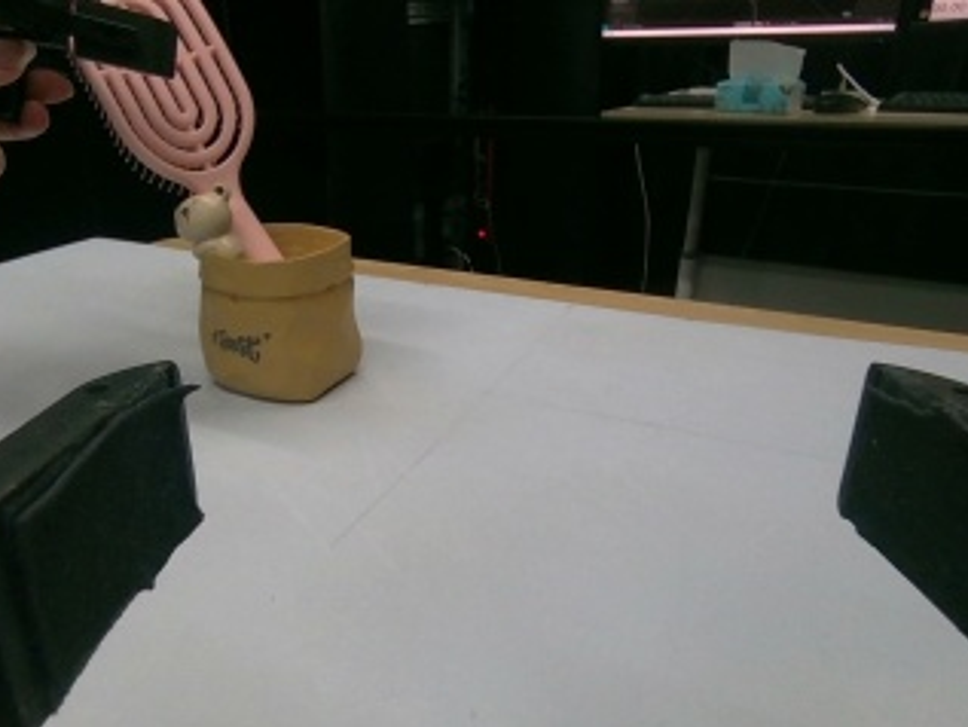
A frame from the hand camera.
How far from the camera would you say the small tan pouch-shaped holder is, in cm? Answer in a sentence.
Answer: Along the camera's viewing axis, the small tan pouch-shaped holder is 32.2 cm out.
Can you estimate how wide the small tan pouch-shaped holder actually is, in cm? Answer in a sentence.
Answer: From the image, the width of the small tan pouch-shaped holder is estimated at 7.5 cm.
